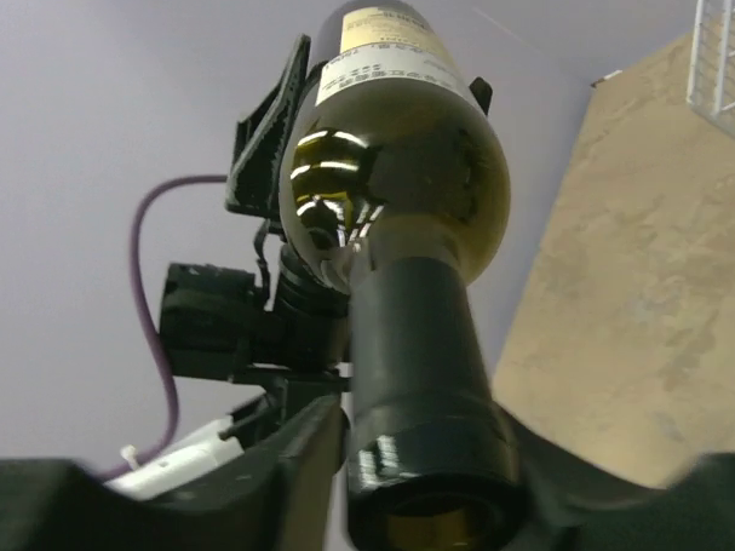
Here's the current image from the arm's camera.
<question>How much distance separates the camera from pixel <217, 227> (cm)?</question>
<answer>63.3 cm</answer>
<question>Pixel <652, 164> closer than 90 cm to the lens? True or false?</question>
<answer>true</answer>
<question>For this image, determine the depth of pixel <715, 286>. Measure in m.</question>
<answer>0.398 m</answer>
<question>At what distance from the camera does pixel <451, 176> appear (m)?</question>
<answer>0.130 m</answer>
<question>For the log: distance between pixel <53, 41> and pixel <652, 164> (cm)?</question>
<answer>66.2 cm</answer>
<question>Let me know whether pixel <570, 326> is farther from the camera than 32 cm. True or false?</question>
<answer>true</answer>
